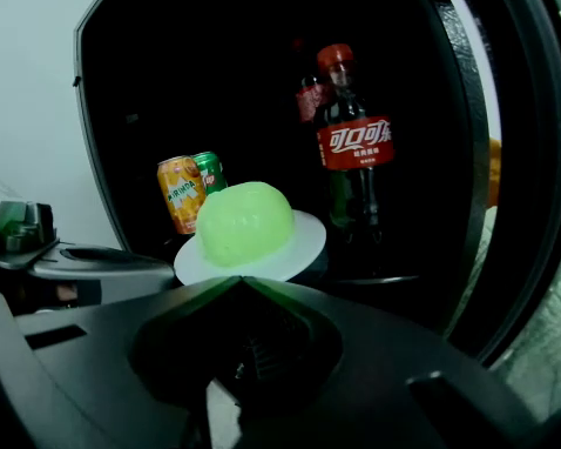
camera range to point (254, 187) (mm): 146
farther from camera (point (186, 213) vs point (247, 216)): point (186, 213)
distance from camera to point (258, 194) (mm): 142
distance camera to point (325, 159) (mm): 130
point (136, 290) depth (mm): 117
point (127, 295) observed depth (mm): 111
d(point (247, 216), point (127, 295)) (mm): 121
